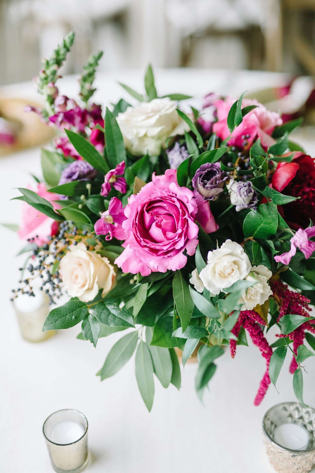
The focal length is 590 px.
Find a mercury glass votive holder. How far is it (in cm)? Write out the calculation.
Location: (32, 316)
Edges: (30, 296), (36, 342)
Size in pixels = √((36 - 30)² + (342 - 296)²) = 46 px
Real size ≈ 5.8 cm
Depth = focal length × real size / size in pixels = 590 × 5.8 / 46 = 74.4 cm
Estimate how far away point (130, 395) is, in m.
0.69
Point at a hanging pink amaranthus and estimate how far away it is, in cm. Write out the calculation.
Location: (258, 341)
Edges: (246, 310), (261, 402)
Size in pixels = √((261 - 246)² + (402 - 310)²) = 93 px
Real size ≈ 8.9 cm
Depth = focal length × real size / size in pixels = 590 × 8.9 / 93 = 56.5 cm
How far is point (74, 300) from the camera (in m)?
0.61
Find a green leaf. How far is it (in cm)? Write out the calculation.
Location: (145, 374)
Edges: (141, 340), (148, 411)
Size in pixels = √((148 - 141)² + (411 - 340)²) = 71 px
Real size ≈ 7.7 cm
Depth = focal length × real size / size in pixels = 590 × 7.7 / 71 = 64.0 cm
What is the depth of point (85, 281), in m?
0.60
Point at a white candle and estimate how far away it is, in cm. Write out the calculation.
Location: (292, 436)
Edges: (274, 432), (309, 440)
Size in pixels = √((309 - 274)² + (440 - 432)²) = 36 px
Real size ≈ 3.7 cm
Depth = focal length × real size / size in pixels = 590 × 3.7 / 36 = 60.6 cm
